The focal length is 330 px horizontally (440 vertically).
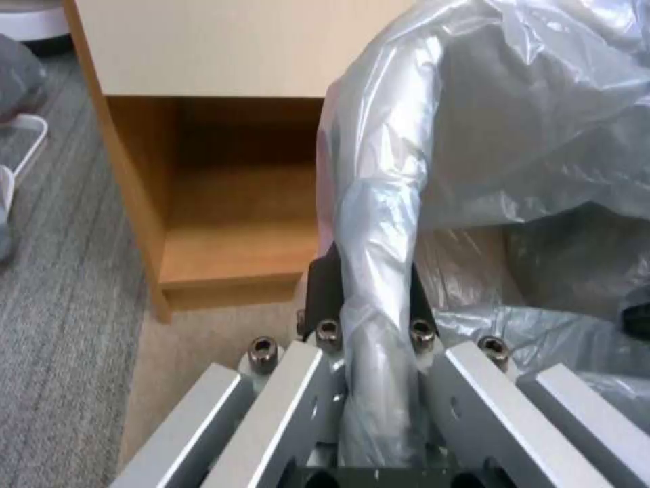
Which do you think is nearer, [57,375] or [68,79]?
[57,375]

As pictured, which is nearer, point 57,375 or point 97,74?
point 97,74

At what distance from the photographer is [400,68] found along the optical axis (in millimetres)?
118

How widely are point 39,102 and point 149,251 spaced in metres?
0.56

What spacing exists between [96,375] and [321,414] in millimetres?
472

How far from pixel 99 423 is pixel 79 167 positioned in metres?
0.41

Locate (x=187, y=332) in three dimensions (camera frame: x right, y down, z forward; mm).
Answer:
(-202, 96, 484)

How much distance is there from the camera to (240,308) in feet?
1.68

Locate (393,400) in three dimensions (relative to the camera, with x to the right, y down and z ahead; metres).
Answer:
(0.018, 0.032, 0.090)

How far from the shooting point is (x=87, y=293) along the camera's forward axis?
1.637 feet

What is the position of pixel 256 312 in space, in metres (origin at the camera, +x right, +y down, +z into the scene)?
(-0.106, 0.078, 0.512)

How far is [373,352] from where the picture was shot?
0.306 ft

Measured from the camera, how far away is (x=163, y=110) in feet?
1.61

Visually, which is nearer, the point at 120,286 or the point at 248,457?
the point at 248,457

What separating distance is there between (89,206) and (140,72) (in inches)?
16.37

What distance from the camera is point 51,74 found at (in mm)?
788

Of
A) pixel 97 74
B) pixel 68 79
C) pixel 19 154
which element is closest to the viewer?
pixel 97 74

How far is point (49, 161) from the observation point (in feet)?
2.09

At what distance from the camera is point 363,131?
115 mm

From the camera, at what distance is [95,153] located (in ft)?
2.19

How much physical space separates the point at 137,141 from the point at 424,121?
0.36 m

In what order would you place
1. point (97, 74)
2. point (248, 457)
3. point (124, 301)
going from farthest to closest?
point (124, 301)
point (97, 74)
point (248, 457)

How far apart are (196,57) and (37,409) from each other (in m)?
0.39
